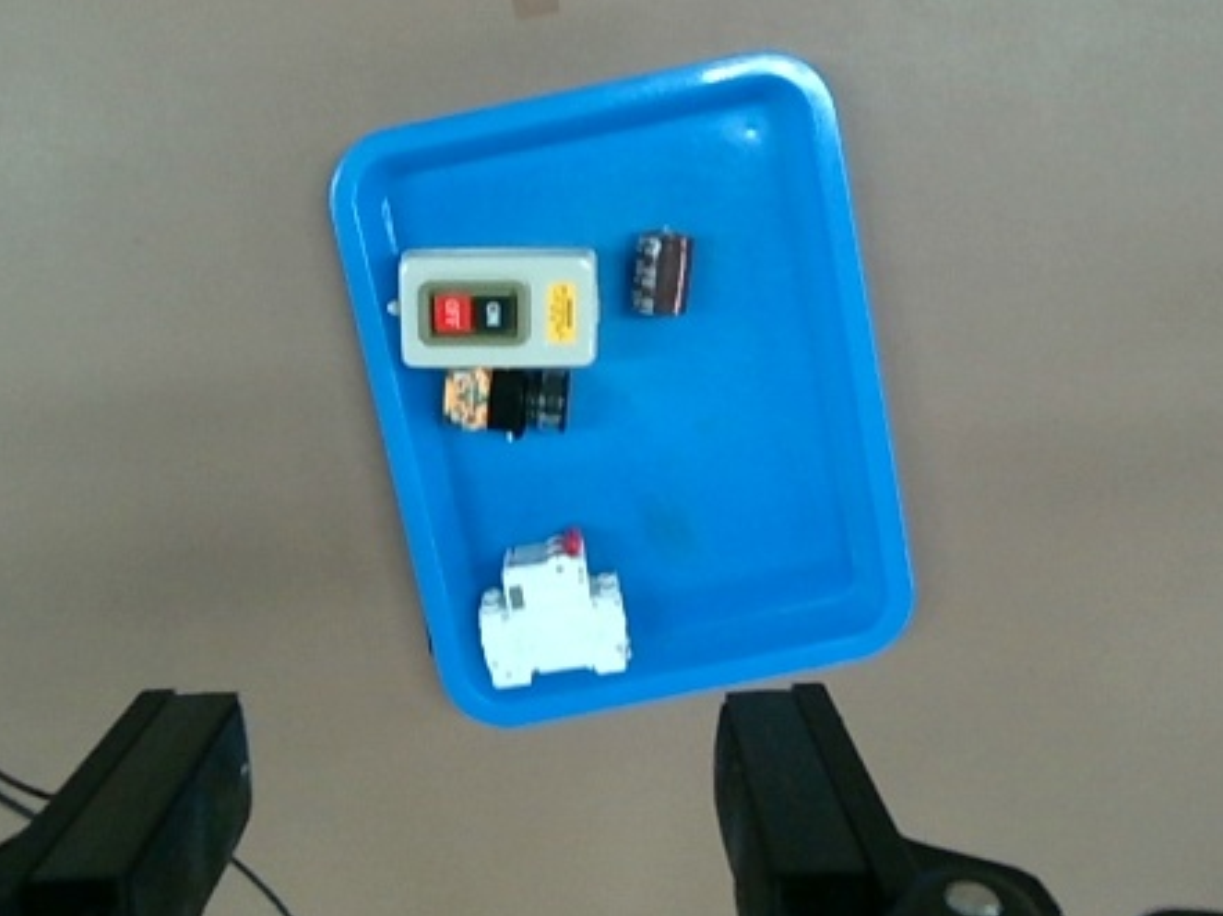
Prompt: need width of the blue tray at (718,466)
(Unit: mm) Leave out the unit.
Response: 260

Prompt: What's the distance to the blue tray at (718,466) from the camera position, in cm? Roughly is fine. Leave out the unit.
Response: 60

